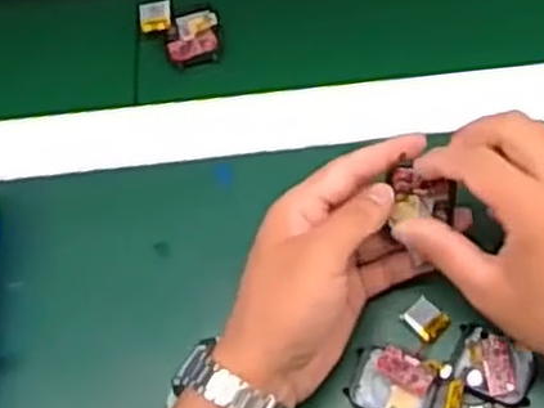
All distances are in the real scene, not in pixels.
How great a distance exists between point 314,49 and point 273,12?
1.48 inches

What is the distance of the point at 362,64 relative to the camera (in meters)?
0.602

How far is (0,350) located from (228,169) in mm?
158

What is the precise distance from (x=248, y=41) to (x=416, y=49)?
11.3cm

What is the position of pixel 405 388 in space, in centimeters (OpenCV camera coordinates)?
(7.0, 9.6, 46.9)

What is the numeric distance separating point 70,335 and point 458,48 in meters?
0.304

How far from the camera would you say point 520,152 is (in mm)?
408

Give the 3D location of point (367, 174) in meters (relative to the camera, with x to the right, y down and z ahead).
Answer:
(0.050, -0.015, 0.464)

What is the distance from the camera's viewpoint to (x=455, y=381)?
0.465 meters

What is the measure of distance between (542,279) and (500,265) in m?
0.020

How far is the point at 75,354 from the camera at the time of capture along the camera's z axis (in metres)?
0.529

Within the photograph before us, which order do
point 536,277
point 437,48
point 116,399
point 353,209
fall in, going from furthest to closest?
point 437,48 → point 116,399 → point 353,209 → point 536,277

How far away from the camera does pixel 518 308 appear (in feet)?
1.315

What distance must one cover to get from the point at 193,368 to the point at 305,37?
249mm

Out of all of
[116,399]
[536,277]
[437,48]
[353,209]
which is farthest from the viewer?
[437,48]

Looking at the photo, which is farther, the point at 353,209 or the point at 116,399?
the point at 116,399

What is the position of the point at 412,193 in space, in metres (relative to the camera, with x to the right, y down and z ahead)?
(0.075, -0.005, 0.473)

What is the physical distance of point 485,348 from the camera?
1.537 ft

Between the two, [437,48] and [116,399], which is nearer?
[116,399]

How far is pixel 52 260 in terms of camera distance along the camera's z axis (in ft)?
1.765

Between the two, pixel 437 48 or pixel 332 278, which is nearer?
pixel 332 278

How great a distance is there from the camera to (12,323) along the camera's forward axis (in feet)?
1.732

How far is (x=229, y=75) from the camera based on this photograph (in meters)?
0.586
